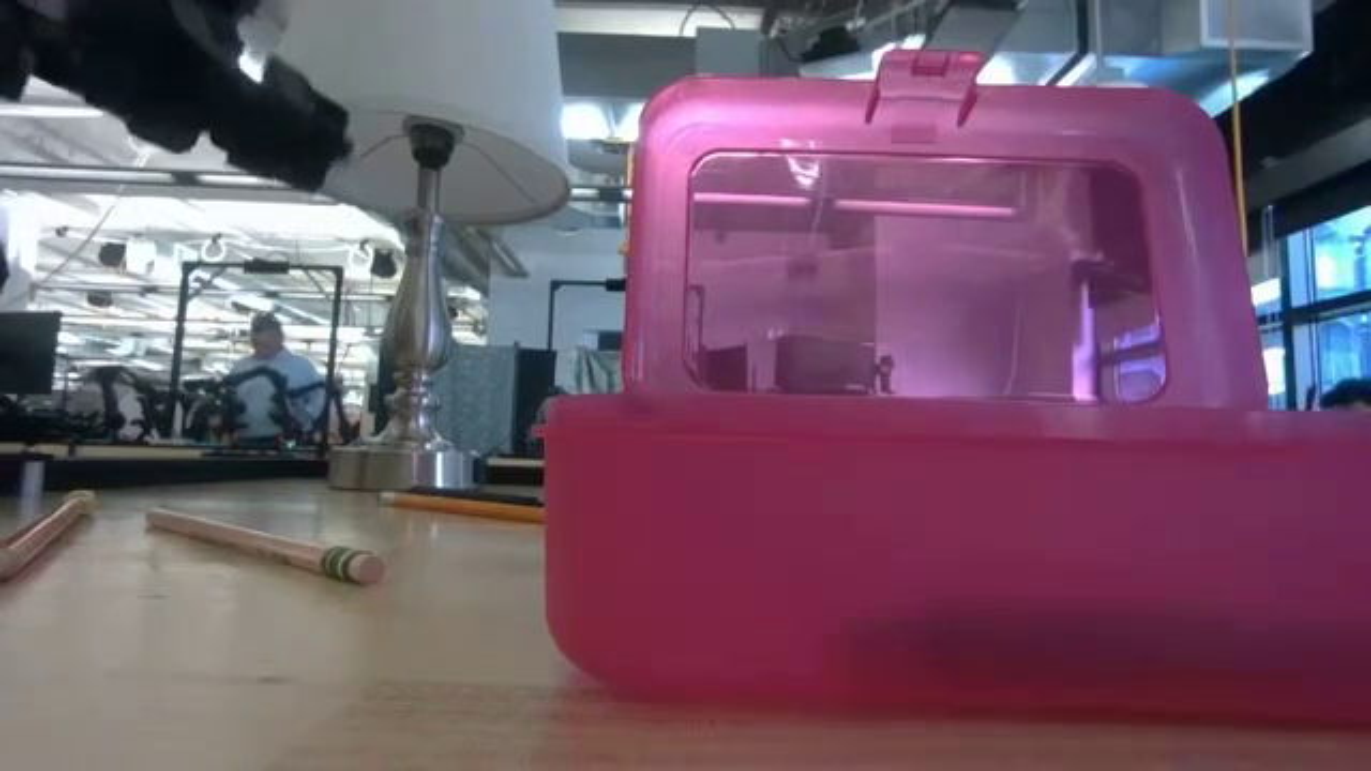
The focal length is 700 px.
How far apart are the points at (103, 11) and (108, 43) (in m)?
0.014
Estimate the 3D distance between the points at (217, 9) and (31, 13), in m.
0.086
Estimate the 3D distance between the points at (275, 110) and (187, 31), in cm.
4.7
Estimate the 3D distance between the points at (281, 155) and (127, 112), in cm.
5.9
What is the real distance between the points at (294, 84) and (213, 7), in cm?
4.7
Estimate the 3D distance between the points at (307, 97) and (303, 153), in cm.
5.9
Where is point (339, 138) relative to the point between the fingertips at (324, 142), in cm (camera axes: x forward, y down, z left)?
1.3, -0.7, 0.0
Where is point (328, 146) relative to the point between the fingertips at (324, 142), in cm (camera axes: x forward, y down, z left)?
1.4, -0.3, 0.5
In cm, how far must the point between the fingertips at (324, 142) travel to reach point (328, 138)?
1.7
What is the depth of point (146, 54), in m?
0.290
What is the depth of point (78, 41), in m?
0.279
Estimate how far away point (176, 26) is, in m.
0.288
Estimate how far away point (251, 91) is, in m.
0.294
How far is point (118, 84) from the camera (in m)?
0.285
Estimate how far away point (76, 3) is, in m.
0.309
